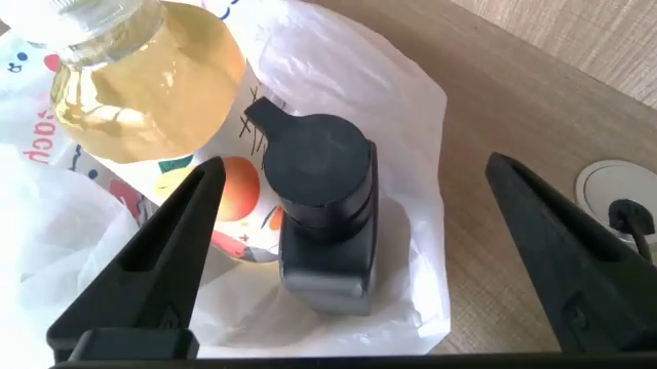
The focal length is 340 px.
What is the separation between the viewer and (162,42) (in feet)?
0.311

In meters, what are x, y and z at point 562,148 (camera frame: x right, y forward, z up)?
(0.172, 0.247, 0.025)

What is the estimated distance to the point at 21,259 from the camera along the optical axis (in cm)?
19.4

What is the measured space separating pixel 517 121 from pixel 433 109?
3.31 inches

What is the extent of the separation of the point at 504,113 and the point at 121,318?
0.922 feet

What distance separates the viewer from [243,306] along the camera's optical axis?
19.6 cm

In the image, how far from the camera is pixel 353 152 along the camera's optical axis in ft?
0.334

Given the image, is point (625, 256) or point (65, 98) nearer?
point (625, 256)

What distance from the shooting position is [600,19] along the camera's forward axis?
0.226 meters

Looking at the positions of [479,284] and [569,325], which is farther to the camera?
[479,284]

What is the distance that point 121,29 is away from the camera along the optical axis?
8.7cm

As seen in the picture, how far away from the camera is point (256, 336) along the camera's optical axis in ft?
0.580

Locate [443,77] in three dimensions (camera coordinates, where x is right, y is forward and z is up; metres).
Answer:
(0.099, 0.288, 0.090)

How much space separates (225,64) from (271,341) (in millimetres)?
132

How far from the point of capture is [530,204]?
0.320 ft

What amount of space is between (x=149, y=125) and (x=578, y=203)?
0.256 metres

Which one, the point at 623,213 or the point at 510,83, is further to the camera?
the point at 510,83
